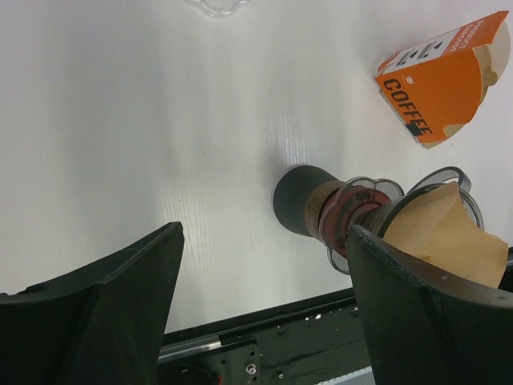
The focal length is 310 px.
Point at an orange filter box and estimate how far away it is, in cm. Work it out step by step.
Pixel: (435, 82)
Opposite edges: (438, 37), (471, 118)
Span in the image = √((471 − 438)² + (118 − 37)²) = 87 px
Physical span ≈ 10.0 cm
Depth = focal length × physical span ÷ span in the image = 310 × 10.0 ÷ 87 = 35.6 cm
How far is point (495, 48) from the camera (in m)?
0.338
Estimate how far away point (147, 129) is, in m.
0.342
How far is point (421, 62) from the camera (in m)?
0.347
